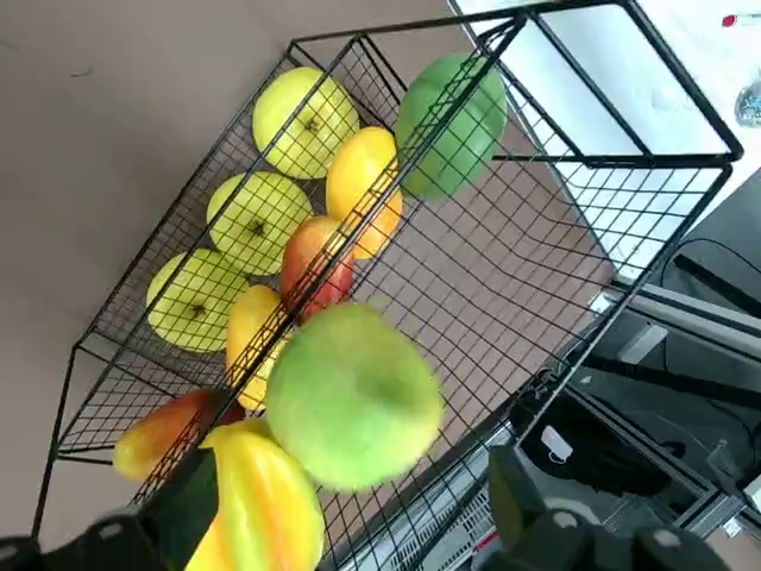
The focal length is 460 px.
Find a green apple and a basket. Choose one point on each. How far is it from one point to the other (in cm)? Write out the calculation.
Green apple: pixel (304, 149), depth ≈ 45.2 cm
Basket: pixel (492, 274), depth ≈ 65.6 cm
Difference across the image ≈ 26.1 cm
Depth difference = 65.6 − 45.2 = 20.4 cm
Distance = √(difference across the image² + depth difference²) = √(26.1² + 20.4²) = 33.1 cm
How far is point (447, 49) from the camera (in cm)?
56.0
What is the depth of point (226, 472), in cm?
19.6
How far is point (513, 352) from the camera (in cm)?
69.8
